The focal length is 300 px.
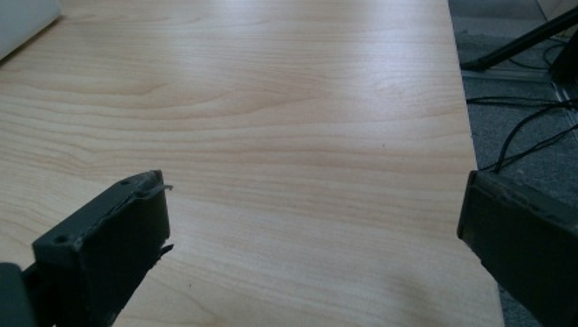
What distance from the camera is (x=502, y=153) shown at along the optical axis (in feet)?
2.92

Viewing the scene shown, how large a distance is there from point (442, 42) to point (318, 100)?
109 mm

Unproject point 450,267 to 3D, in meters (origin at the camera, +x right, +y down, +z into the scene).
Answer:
(0.064, 0.041, 0.117)

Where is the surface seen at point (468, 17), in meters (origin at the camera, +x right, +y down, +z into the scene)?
(0.842, -0.685, 1.376)

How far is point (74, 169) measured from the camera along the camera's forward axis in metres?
0.17

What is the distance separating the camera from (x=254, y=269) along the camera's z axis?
0.12 metres

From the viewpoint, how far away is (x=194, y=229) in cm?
13.7

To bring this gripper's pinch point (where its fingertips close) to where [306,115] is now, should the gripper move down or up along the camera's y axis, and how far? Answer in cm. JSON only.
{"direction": "up", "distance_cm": 3.5}

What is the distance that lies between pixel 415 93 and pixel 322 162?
80mm

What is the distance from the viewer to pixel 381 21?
0.792 feet

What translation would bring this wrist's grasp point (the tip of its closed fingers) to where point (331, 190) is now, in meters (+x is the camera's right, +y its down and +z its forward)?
(0.012, 0.007, 0.032)

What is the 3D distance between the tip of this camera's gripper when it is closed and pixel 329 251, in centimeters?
3.4

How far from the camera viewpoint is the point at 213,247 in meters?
0.13

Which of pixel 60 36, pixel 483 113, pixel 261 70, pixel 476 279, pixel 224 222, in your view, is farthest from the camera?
pixel 483 113

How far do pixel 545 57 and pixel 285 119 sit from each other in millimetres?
1435

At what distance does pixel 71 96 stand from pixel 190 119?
10.1cm

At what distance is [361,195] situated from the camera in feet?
0.46

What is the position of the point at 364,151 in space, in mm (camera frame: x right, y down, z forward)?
(40, -6, 157)

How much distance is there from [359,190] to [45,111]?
0.709ft

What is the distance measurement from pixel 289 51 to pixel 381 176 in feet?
0.42

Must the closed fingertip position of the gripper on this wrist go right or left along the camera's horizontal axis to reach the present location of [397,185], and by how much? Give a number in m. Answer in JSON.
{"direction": "right", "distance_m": 0.043}

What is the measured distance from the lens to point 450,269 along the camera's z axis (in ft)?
0.38

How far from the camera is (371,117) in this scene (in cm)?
17.2

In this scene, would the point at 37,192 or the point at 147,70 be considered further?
the point at 147,70

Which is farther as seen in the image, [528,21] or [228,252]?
[528,21]

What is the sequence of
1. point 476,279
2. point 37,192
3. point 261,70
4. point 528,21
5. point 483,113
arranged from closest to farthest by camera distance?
1. point 476,279
2. point 37,192
3. point 261,70
4. point 483,113
5. point 528,21

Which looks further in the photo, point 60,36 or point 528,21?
point 528,21
